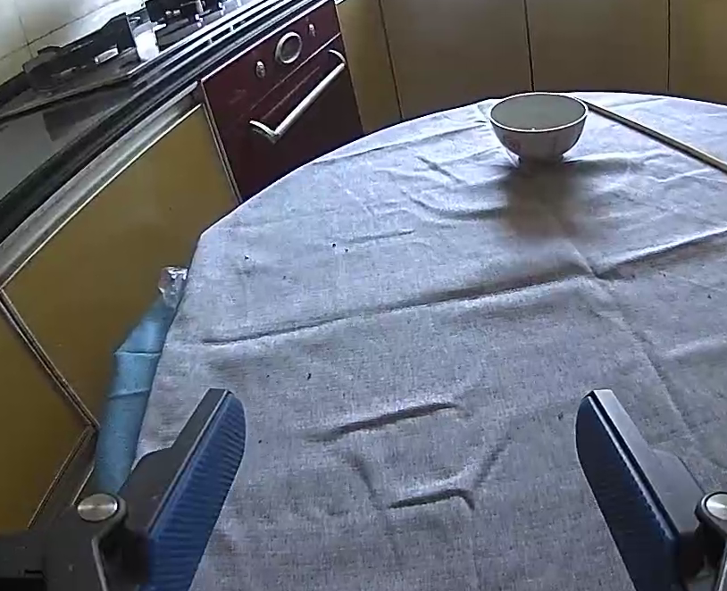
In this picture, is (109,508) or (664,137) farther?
(664,137)

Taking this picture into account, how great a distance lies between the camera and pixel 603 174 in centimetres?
55.3

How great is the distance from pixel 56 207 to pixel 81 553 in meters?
0.536

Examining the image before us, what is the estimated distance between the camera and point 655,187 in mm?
514

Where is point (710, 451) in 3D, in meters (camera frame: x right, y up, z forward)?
(0.218, -0.104, 0.289)

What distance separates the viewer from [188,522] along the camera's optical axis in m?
0.087

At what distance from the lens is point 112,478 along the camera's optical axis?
373 millimetres

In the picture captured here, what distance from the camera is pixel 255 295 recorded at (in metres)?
0.518

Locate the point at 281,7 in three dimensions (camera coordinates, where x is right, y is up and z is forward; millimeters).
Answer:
(-161, 531, 913)

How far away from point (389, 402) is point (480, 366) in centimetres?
7.2

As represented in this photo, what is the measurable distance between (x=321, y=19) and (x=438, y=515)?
1.066 metres

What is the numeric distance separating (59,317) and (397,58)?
52.98 inches

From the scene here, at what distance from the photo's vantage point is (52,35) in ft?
3.335

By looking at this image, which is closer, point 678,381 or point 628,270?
point 678,381

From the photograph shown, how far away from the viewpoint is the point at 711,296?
384 mm

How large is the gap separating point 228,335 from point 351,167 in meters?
0.301

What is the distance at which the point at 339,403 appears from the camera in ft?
1.305

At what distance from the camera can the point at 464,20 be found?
142.6cm

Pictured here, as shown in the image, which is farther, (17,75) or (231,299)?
(17,75)

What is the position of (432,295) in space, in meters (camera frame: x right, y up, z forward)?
(0.059, -0.001, 0.465)

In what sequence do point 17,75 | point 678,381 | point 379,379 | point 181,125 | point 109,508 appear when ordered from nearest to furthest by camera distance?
1. point 109,508
2. point 678,381
3. point 379,379
4. point 181,125
5. point 17,75

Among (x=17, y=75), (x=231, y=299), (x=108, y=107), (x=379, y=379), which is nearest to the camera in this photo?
(x=379, y=379)

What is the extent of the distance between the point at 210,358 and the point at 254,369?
0.046 metres
